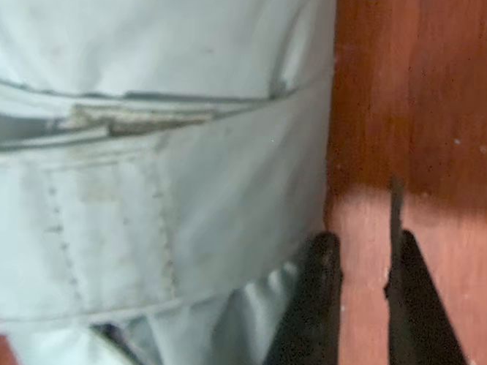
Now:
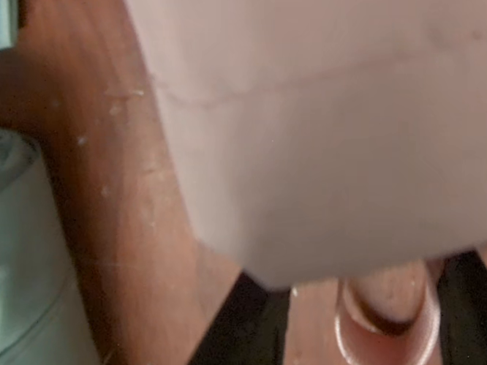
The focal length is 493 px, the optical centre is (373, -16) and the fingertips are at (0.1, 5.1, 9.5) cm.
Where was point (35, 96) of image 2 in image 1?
out of view
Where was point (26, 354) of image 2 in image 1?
[310, 105]
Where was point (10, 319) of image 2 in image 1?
[309, 57]
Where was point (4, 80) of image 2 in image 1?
out of view
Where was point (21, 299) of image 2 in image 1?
[318, 42]
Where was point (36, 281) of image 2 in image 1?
[327, 31]
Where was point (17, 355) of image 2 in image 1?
[305, 99]
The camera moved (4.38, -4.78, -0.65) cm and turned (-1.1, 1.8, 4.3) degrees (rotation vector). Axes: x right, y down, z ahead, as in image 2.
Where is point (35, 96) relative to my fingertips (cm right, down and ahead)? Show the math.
In image 1: out of view, so can't triangulate
Depth by eye ≈ 10.0 cm
Right of the camera ≈ -6.9 cm
Down from the camera ≈ 2.1 cm
Offset = (right, down, depth) - fingertips = (-6.9, 2.1, 10.0) - (0.1, 5.1, 9.5) = (-7.0, -3.0, 0.5) cm
Would closing now pinch that exact spot? no
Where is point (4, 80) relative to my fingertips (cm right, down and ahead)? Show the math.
In image 1: out of view, so can't triangulate
Depth by eye ≈ 9.9 cm
Right of the camera = (x - centre x) × depth / focal length = (4 - 373) × 9.9 / 493 = -7.4 cm
Down from the camera = (y - centre y) × depth / focal length = (80 - (-16)) × 9.9 / 493 = 1.9 cm
Offset = (right, down, depth) - fingertips = (-7.4, 1.9, 9.9) - (0.1, 5.1, 9.5) = (-7.5, -3.2, 0.4) cm
Would closing now pinch that exact spot? no
